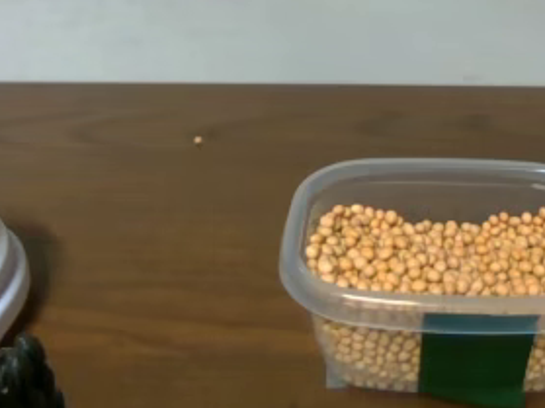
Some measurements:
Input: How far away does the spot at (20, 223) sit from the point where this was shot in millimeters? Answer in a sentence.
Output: The depth is 451mm.
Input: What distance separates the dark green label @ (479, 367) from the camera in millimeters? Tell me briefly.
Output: About 270mm from the camera.
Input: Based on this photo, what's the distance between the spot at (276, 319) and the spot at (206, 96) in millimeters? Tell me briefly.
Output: 310mm
